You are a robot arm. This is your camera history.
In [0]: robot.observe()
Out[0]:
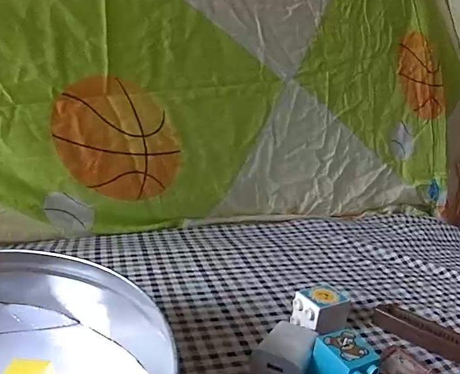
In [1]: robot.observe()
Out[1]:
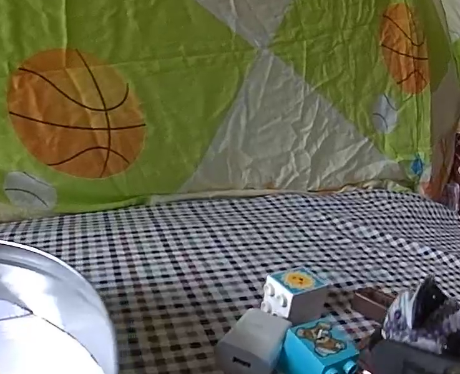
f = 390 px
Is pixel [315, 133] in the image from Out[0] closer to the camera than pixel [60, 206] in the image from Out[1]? no
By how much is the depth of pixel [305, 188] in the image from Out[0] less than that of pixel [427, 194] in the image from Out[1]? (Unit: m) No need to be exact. 0.11 m
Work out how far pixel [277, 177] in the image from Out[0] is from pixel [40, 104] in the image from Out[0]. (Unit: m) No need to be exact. about 0.33 m
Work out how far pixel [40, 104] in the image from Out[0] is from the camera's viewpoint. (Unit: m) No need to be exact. about 0.40 m
